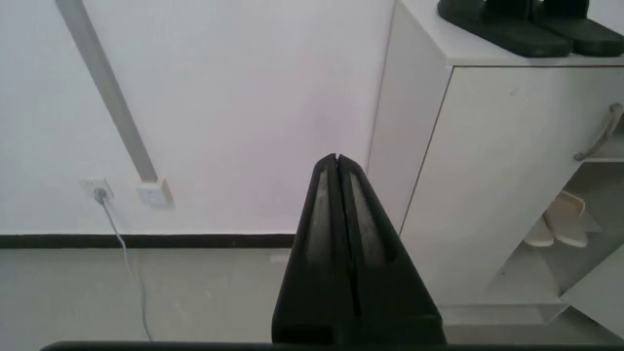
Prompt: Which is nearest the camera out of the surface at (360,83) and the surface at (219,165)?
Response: The surface at (360,83)

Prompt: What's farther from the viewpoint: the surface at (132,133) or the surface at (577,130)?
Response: The surface at (132,133)

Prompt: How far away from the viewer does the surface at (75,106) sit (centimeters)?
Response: 74.4 centimetres

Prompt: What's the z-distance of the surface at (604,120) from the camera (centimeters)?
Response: 45.6 centimetres

